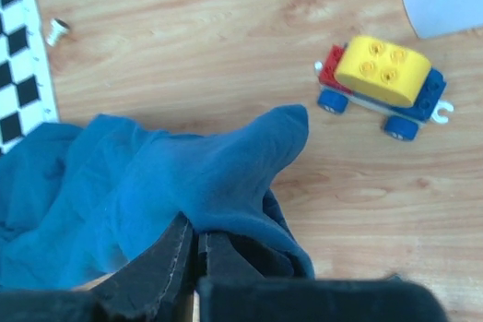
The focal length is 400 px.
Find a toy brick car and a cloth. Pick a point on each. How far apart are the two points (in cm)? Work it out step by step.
Toy brick car: at (374, 73), depth ≈ 28.9 cm
Cloth: at (78, 199), depth ≈ 35.8 cm
Offset in the image plane ≈ 25.9 cm
Depth offset = 35.8 − 28.9 = 6.9 cm
Straight-line distance = √(offset in the image plane² + depth offset²) = √(25.9² + 6.9²) = 26.8 cm
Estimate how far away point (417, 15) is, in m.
0.347
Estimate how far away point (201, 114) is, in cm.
42.5
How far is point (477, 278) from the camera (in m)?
0.327
